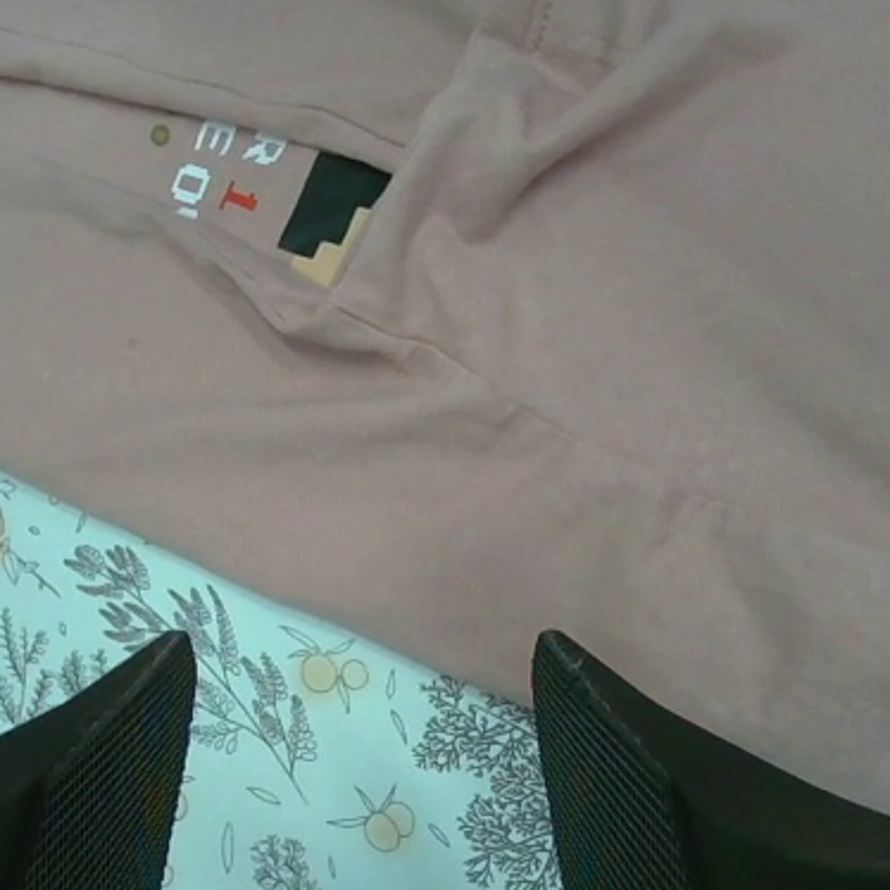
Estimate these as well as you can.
TCP lateral offset to the cloth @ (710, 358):
Right 9.2 cm.
gripper advance to level with the cloth:
11.6 cm.
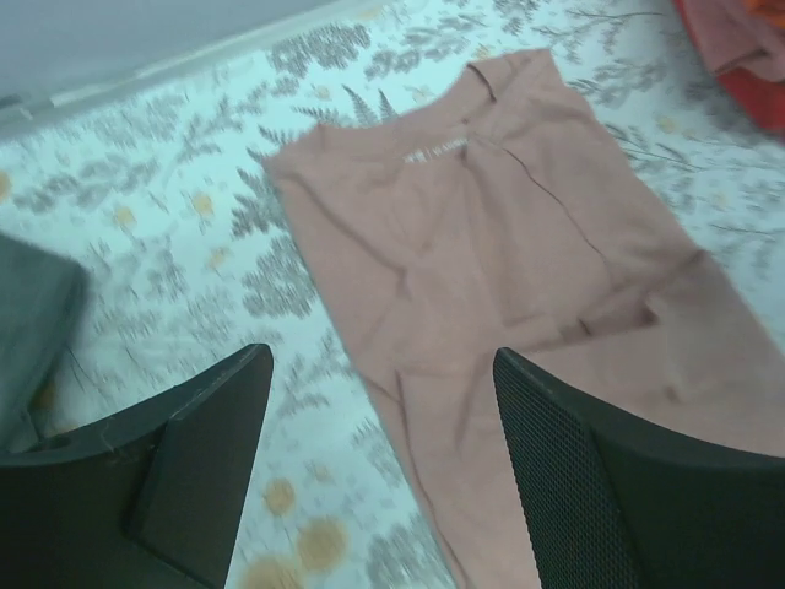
TCP lateral offset to the pink cloth @ (467, 227):
Right 6.0 cm.
gripper advance to level with the pink cloth @ (467, 227):
17.4 cm.
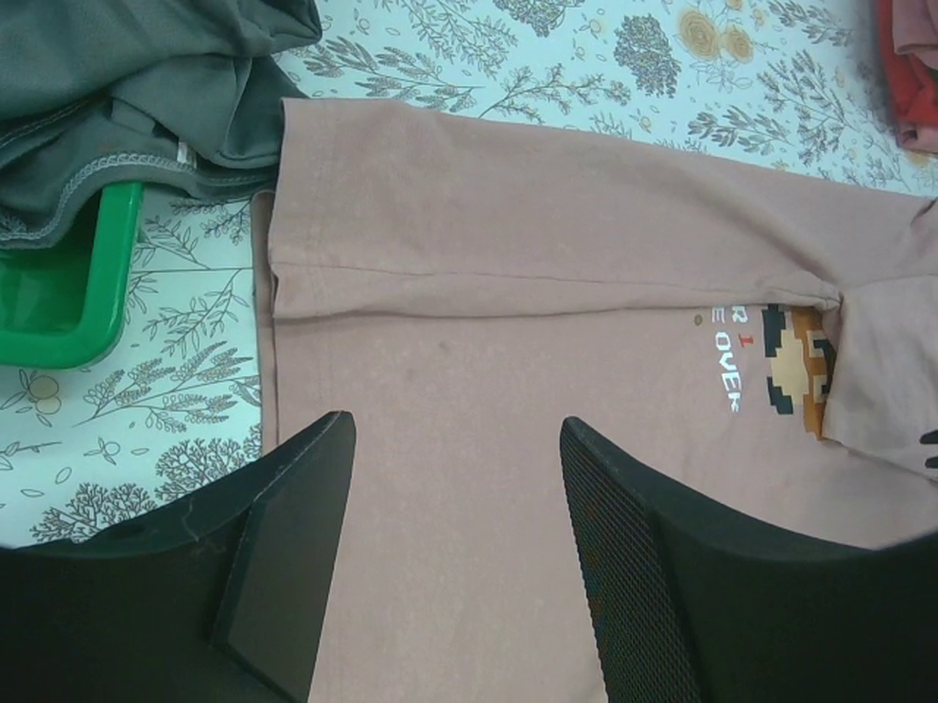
TCP lateral offset to the cloth @ (484, 281):
Right 1.5 cm.
gripper advance to level with the cloth @ (484, 281):
15.4 cm.
